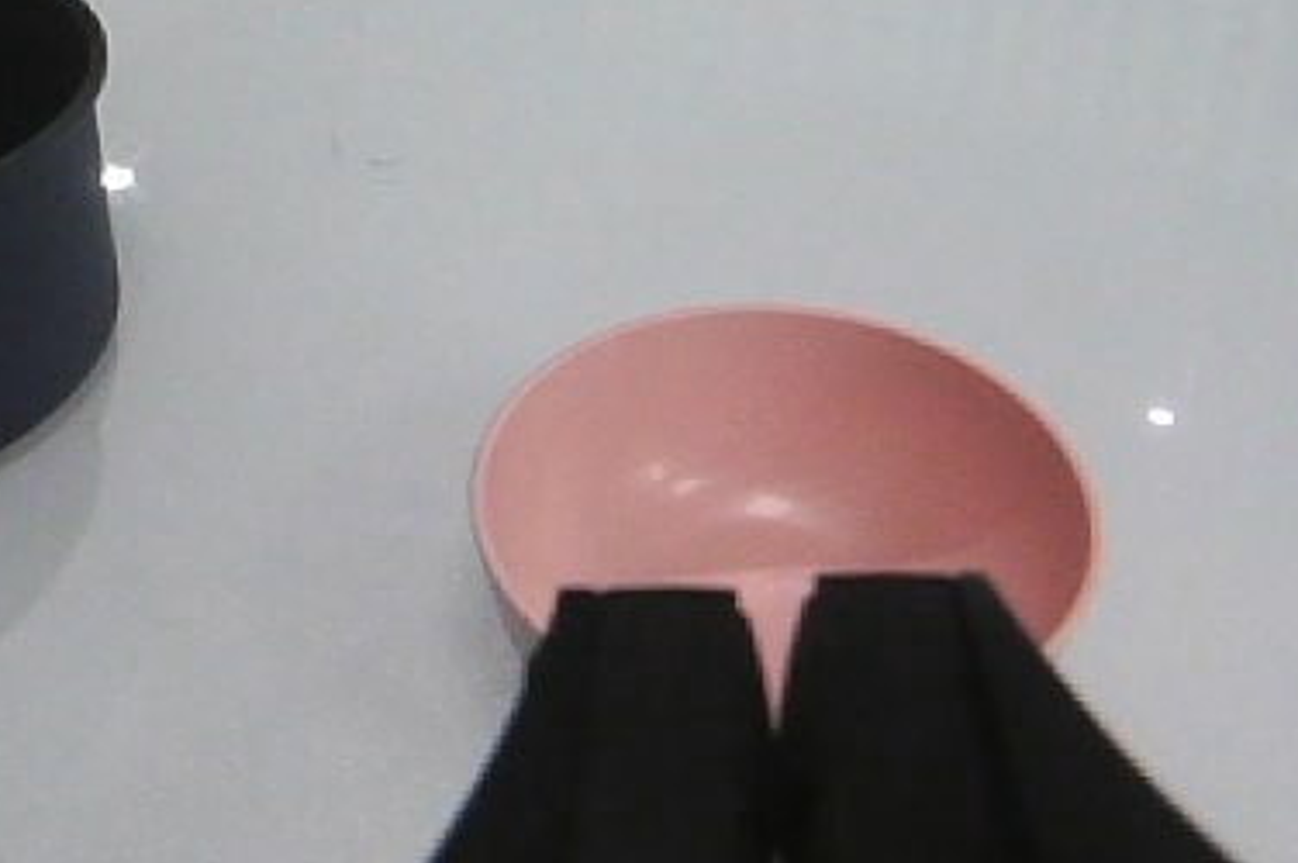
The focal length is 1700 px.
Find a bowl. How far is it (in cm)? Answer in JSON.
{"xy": [757, 450], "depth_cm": 42.5}
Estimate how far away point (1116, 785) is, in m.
0.090
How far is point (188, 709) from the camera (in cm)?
37.8
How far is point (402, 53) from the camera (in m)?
0.651
